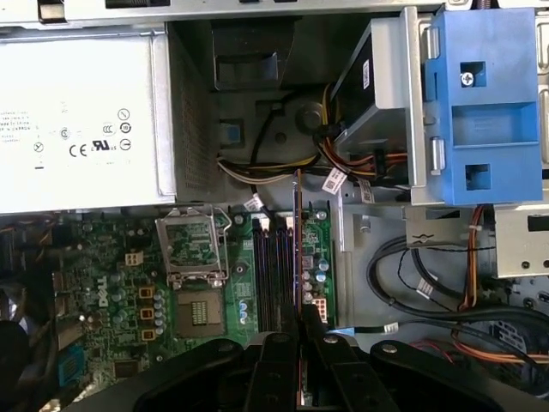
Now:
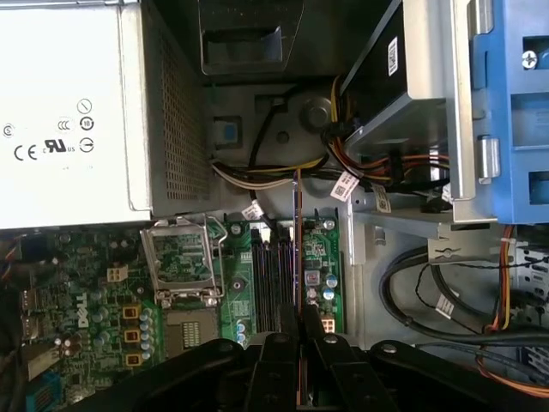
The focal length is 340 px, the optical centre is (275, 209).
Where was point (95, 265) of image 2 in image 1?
[114, 251]
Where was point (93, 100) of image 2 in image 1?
[130, 110]
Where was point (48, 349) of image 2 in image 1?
[74, 325]
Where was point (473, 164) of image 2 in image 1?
[425, 159]
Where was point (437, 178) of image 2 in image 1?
hidden
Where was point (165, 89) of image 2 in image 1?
[184, 99]
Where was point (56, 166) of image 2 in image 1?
[101, 161]
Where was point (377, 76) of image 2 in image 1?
[357, 87]
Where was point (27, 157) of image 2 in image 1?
[79, 154]
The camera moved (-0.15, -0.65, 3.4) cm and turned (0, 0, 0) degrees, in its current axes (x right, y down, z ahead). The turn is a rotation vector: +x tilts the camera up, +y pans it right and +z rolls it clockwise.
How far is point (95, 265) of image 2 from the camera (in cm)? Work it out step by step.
Same point in image 1: (114, 251)
Lens distortion: small
Without the rotation = (114, 251) rotated by (0, 0, 0) degrees = (114, 251)
Shift in x = 114 − 95 = 19 px
Pixels from centre = 114 − 275 = -161 px
Depth = (focal length × move right − pixels from centre × move ahead) / shift = (340 × (-0.15) − (-161) × 3.4) / 19 = (-51 − (-547.4)) / 19 = 496.4 / 19 = 26.1 cm
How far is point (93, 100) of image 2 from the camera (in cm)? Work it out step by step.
Same point in image 1: (130, 110)
Lens distortion: small
Without the rotation = (130, 110) rotated by (0, 0, 0) degrees = (130, 110)
Shift in x = 130 − 93 = 37 px
Pixels from centre = 130 − 275 = -145 px
Depth = (focal length × move right − pixels from centre × move ahead) / shift = (340 × (-0.15) − (-145) × 3.4) / 37 = (-51 − (-493)) / 37 = 442 / 37 = 11.9 cm
